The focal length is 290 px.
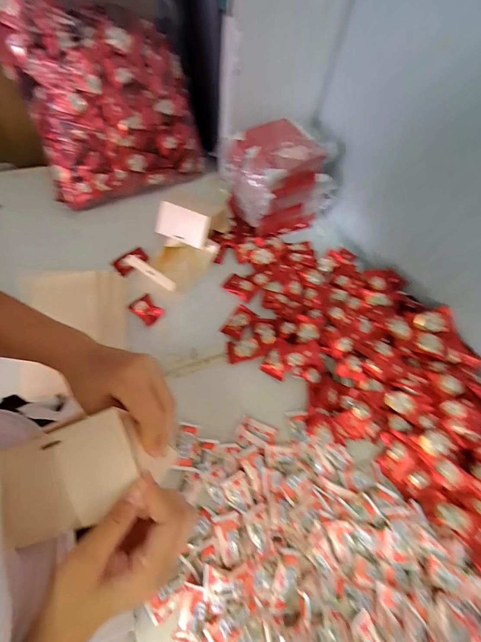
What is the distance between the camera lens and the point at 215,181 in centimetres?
88.8

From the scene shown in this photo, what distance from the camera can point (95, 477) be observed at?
0.725ft

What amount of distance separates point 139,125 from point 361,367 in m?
0.707

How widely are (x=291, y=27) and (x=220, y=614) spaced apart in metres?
1.179

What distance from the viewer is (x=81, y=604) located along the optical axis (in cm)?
18.2

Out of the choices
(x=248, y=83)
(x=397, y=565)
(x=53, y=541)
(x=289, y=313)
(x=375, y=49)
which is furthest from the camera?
(x=248, y=83)

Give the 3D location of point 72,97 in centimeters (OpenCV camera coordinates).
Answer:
(-33.4, -44.2, 58.0)

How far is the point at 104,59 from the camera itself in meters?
0.582

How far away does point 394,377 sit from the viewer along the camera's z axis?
0.563 m

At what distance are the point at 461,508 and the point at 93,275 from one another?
2.687 feet

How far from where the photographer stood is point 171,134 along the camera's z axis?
712mm

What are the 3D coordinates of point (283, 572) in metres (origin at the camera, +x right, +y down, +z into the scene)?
(0.062, 0.359, 0.418)

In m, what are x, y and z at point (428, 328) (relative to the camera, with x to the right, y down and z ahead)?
(0.380, 0.015, 0.593)

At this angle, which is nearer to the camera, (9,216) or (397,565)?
(397,565)

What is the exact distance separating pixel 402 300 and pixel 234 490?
0.509 meters

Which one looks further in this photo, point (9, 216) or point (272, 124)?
point (9, 216)

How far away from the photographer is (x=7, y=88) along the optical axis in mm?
642

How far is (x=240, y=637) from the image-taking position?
38.3 centimetres

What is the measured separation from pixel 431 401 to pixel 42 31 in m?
1.008

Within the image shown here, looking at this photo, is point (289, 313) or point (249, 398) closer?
point (249, 398)

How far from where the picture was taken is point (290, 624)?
0.403 m

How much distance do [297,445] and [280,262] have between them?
420 millimetres

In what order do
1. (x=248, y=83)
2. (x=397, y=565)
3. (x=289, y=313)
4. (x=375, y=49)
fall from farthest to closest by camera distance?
(x=248, y=83) > (x=375, y=49) > (x=289, y=313) > (x=397, y=565)
